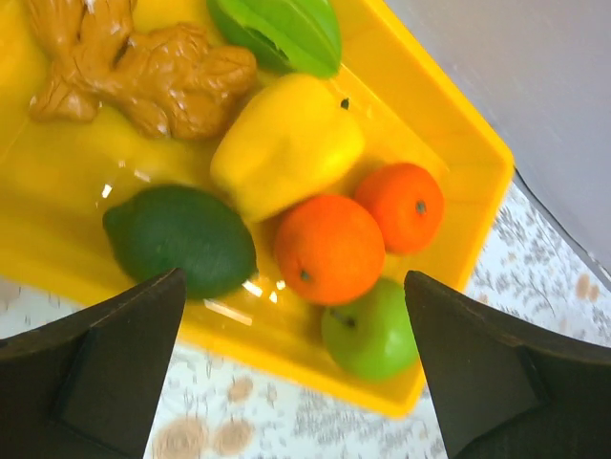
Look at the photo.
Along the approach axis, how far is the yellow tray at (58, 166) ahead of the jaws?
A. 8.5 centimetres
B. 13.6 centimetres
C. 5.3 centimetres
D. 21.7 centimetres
A
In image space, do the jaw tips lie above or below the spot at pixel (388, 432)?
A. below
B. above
B
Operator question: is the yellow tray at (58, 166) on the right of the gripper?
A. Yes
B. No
B
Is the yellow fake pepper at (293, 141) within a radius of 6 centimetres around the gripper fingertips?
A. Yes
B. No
B
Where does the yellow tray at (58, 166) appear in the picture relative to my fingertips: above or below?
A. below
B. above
B
